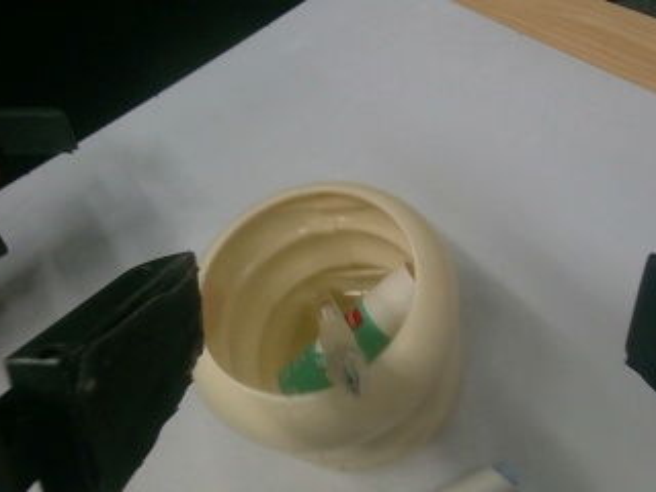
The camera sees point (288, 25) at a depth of 42.4 cm.
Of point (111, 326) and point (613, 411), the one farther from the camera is point (613, 411).
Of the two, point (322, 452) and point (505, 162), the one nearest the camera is point (322, 452).
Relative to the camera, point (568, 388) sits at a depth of 20.1 cm.
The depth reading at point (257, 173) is 33.1 cm.
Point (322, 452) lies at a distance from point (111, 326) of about 10.3 cm.
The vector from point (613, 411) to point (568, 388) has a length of 2.0 cm.
